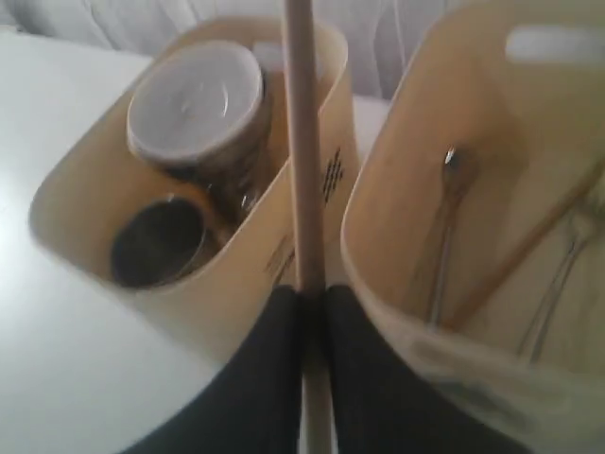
Say the depth of the point at [270, 61]. Answer in cm.
It's roughly 41.3cm from the lens.
Range to the point at [147, 418] (cm)?
The point at [147, 418] sits about 36.8cm away.
distance from camera to the point at [152, 28] (cm)?
70.5cm.
For this image, determine the depth of the point at [179, 27]. Answer in cm.
67.5cm.
Find which of the point at [225, 396] and the point at [457, 308] lies farther from the camera.
That's the point at [457, 308].
